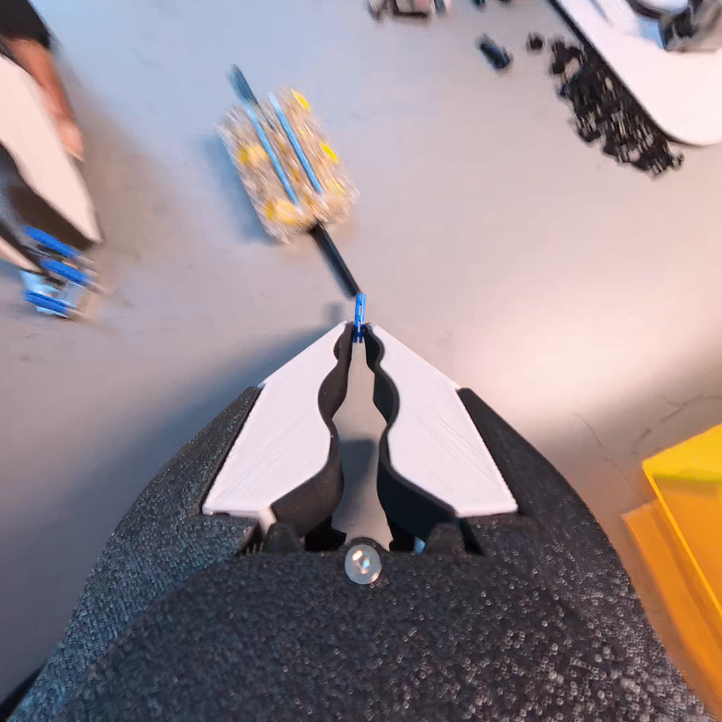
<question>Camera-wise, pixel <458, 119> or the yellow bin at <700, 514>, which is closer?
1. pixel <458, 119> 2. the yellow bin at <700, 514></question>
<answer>2</answer>
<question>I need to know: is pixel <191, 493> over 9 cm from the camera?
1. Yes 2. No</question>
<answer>2</answer>
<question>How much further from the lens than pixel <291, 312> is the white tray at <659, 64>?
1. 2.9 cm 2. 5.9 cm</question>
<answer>1</answer>
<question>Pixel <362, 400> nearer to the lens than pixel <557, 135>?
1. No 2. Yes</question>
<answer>2</answer>
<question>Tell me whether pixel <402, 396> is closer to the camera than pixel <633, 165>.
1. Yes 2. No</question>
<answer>1</answer>
